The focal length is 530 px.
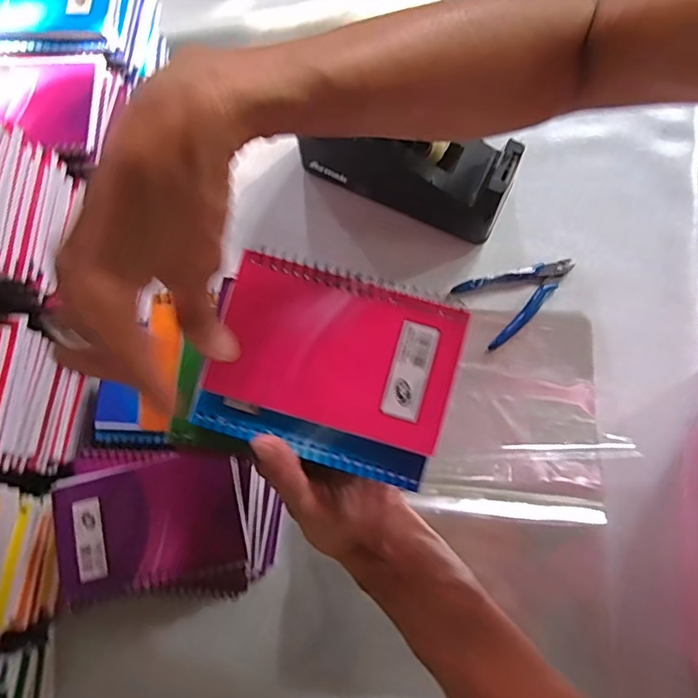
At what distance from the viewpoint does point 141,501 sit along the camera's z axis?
0.389 metres

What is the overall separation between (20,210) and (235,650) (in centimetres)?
37.9

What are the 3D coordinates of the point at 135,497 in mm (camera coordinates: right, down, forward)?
(-152, 104, 389)

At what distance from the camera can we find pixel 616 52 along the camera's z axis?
251 millimetres

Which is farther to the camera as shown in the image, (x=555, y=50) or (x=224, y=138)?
(x=555, y=50)

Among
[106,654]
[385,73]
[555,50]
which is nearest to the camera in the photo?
[385,73]

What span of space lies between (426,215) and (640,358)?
0.783ft

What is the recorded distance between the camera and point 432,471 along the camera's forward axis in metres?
0.478

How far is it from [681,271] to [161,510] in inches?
19.95

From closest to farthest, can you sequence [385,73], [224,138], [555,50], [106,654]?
[224,138]
[385,73]
[555,50]
[106,654]

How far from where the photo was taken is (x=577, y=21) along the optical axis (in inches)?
9.91

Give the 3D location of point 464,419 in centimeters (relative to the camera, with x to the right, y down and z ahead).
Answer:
(10.3, 6.1, 48.8)

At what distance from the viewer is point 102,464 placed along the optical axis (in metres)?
0.401

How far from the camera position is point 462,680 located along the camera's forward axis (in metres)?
0.306

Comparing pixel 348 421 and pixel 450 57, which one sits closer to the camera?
pixel 450 57

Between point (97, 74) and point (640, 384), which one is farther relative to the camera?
point (640, 384)

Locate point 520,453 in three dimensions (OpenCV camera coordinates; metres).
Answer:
(0.150, 0.090, 0.484)

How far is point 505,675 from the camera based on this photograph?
30.0 cm

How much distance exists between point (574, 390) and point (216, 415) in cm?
34.4

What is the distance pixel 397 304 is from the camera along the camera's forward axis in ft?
0.952

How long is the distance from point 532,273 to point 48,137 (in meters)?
0.432

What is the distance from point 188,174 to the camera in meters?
0.178

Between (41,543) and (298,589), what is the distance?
21.7cm
